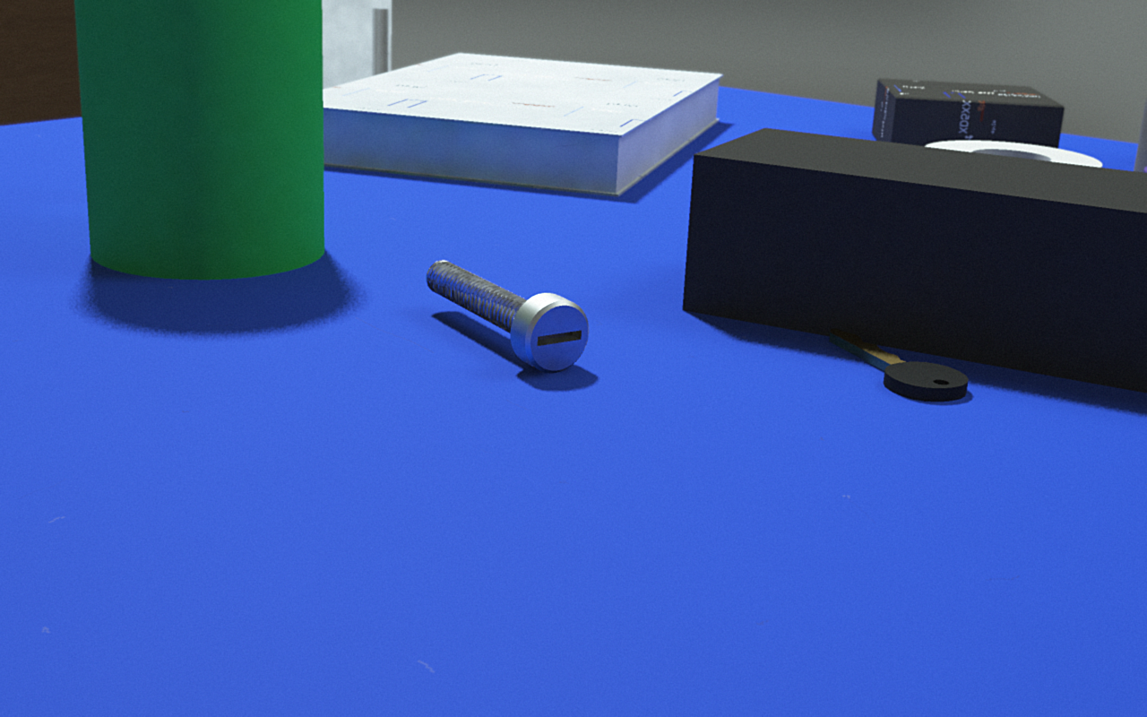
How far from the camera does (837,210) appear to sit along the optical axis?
0.39 meters

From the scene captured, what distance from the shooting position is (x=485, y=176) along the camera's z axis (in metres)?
0.58

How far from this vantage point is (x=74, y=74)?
4.56 m

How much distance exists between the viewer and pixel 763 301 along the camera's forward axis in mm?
404

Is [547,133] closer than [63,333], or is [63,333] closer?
[63,333]

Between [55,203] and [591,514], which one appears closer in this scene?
[591,514]

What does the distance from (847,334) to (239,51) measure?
19.0cm

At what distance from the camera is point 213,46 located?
0.40 m

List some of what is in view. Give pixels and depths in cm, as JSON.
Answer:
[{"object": "bolt", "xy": [530, 323], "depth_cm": 34.8}, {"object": "mug", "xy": [202, 135], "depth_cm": 41.0}]

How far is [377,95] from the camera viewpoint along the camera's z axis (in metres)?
0.63

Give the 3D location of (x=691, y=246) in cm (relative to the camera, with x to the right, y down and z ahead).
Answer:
(3.4, -3.2, 40.9)

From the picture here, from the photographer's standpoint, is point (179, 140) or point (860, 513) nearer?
point (860, 513)

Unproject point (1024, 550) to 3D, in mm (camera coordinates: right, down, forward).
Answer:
(86, 37, 271)

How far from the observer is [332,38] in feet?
8.16

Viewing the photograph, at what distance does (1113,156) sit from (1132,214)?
0.39 m

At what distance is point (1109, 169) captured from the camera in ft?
1.34

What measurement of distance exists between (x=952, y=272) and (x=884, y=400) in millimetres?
50

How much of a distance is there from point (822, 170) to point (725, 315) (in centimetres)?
5.1
